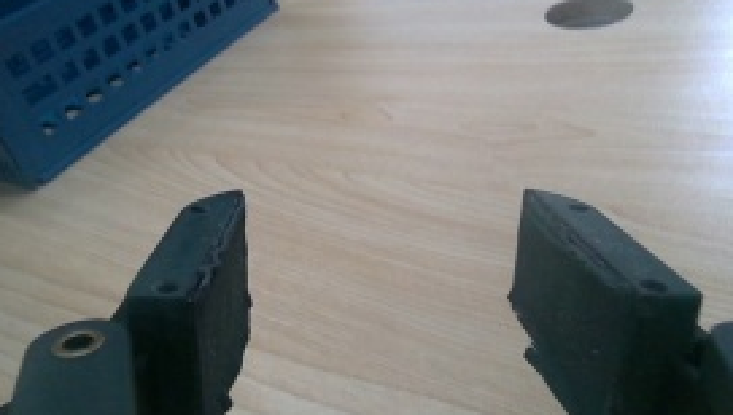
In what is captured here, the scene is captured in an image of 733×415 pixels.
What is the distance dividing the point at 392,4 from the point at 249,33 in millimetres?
117

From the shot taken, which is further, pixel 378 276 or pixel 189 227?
pixel 378 276

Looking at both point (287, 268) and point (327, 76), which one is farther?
point (327, 76)

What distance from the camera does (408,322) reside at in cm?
20.3

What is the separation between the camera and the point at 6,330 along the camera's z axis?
24.2 cm

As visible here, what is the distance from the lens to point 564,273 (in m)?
0.09

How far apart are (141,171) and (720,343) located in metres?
0.31

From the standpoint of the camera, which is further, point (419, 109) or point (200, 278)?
point (419, 109)

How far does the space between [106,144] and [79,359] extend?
337 millimetres

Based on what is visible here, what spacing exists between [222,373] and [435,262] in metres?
0.15

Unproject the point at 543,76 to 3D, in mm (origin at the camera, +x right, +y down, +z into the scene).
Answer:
(92, -69, 312)

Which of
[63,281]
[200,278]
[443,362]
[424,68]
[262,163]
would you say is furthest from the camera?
[424,68]

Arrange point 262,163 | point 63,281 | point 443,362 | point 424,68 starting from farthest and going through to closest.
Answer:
point 424,68
point 262,163
point 63,281
point 443,362

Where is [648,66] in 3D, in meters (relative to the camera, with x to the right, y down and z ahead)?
(0.140, -0.071, 0.299)

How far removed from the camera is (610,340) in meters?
0.07

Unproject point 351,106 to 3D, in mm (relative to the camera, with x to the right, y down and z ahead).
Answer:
(-9, -57, 333)

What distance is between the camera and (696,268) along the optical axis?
197 mm

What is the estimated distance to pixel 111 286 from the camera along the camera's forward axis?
0.824 ft

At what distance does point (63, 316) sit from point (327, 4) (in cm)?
33.9

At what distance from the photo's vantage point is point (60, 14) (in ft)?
1.09

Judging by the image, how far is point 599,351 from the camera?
0.254 feet

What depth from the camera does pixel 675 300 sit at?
0.07 metres

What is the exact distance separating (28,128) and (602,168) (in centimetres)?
30.2
